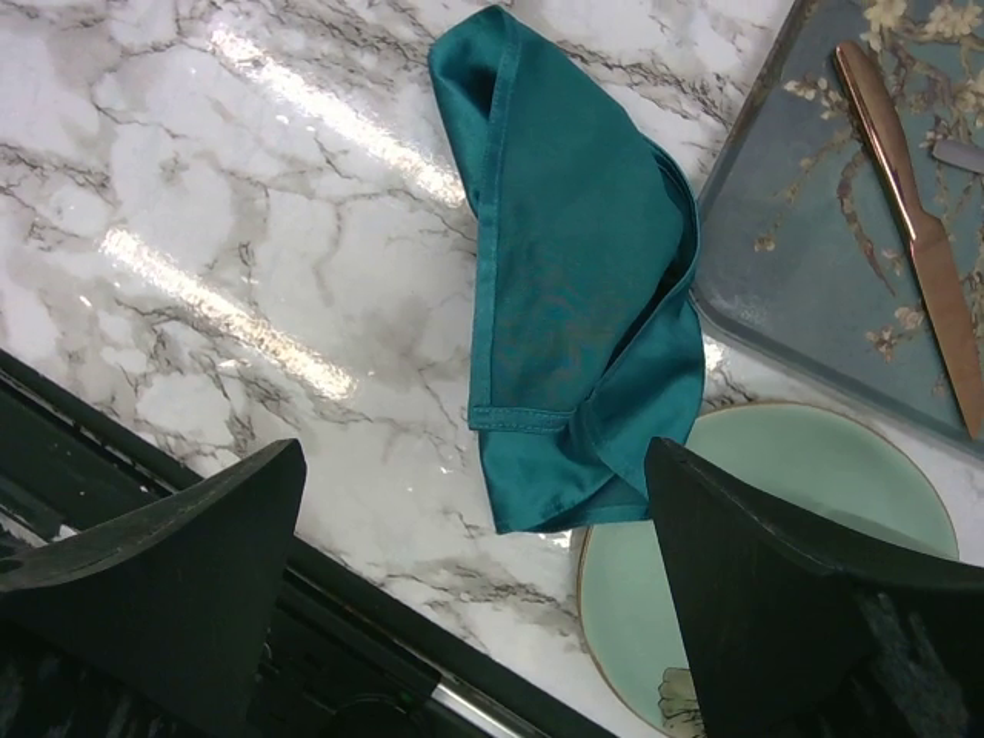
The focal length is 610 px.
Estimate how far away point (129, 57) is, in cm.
32.4
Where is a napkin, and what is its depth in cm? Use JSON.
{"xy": [586, 331], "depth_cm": 23.8}
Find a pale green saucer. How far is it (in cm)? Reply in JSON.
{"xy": [804, 454], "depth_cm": 31.7}
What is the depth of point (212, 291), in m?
0.34
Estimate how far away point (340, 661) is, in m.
0.35
